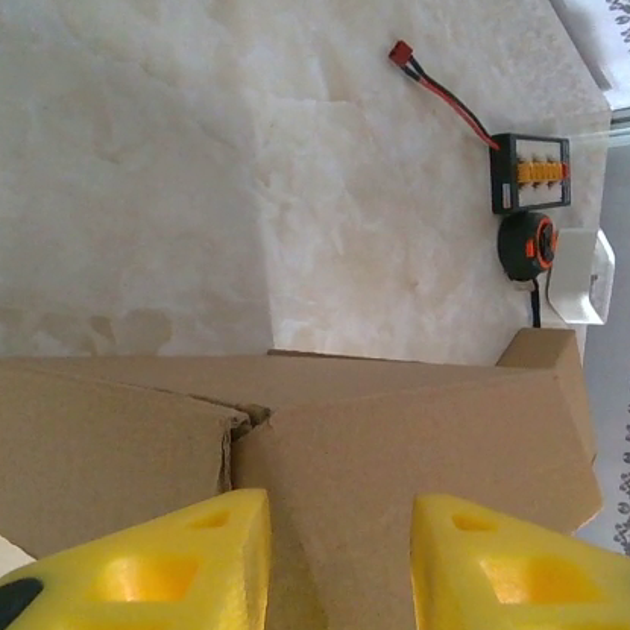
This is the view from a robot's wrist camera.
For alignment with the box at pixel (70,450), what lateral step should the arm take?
Left: 0.068 meters.
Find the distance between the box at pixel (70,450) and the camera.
0.149 meters.
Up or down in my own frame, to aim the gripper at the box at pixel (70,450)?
Down.
